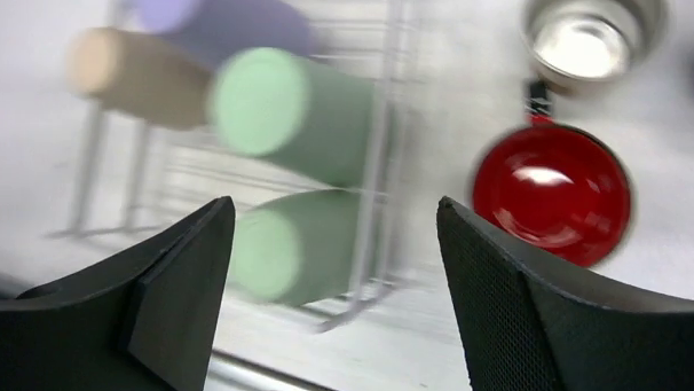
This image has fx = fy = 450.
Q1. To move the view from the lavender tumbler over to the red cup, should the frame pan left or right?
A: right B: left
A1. A: right

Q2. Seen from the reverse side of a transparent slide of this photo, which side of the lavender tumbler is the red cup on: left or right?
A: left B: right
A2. A: left

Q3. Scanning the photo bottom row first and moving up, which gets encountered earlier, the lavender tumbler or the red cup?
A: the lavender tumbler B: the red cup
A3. B: the red cup

